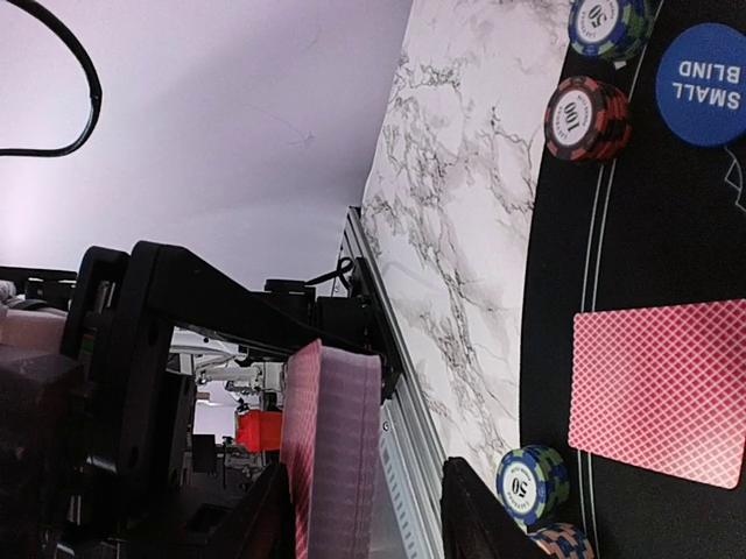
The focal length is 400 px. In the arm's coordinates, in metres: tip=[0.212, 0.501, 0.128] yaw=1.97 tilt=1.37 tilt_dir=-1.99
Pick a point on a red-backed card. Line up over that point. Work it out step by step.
Red-backed card: pixel (659, 373)
Where the gripper would land: (639, 432)
Offset right in the image ≈ 0.013 m
Offset up in the image ≈ 0.023 m
Image right, in the arm's axes = (cos(yaw), sin(yaw)) = (cos(1.97), sin(1.97)) = (-0.389, 0.921)
Image up, in the arm's axes = (-sin(yaw), cos(yaw)) = (-0.921, -0.389)
Move = offset right · image right + offset up · image up = 0.013 · (-0.389, 0.921) + 0.023 · (-0.921, -0.389) = (-0.026, 0.003) m
Target = tip + move = (0.212, 0.501) + (-0.026, 0.003) = (0.186, 0.504) m
Distance to move = √((-0.026)² + 0.003²) = 0.026 m
Lined up to begin with (within 0.02 m)? 0.026 ≥ 0.02, so no
